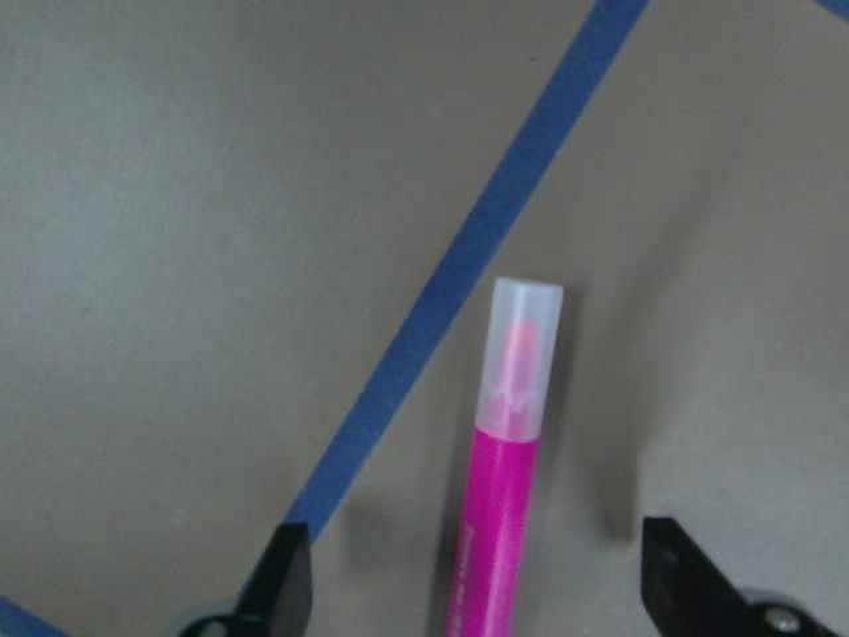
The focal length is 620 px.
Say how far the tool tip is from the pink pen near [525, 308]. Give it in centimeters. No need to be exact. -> 6 centimeters
